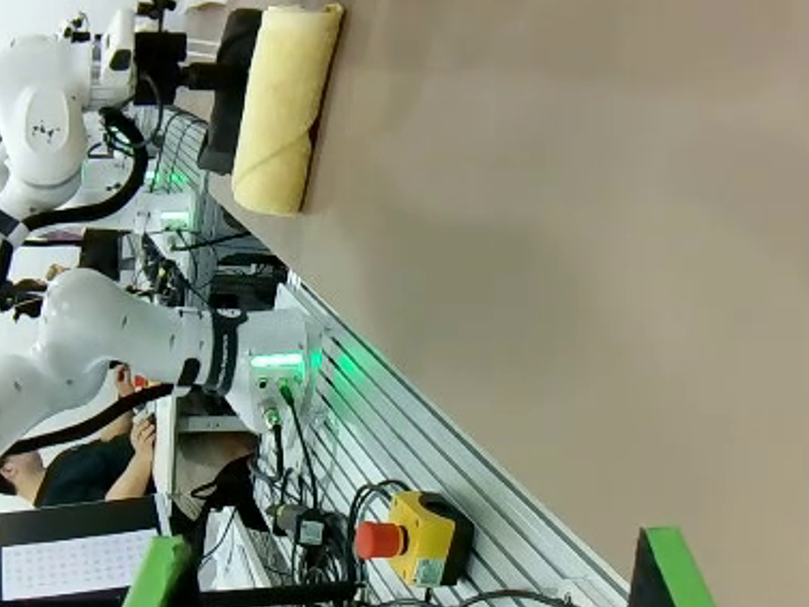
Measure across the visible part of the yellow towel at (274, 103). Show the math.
Physical size ≈ 7.7 cm
Edges: (245, 97), (319, 113)
Size in the image = sqrt((319 - 245)^2 + (113 - 97)^2) = 76 px
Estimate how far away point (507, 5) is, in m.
0.47
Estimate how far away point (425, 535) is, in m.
0.74
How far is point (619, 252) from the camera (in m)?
0.38
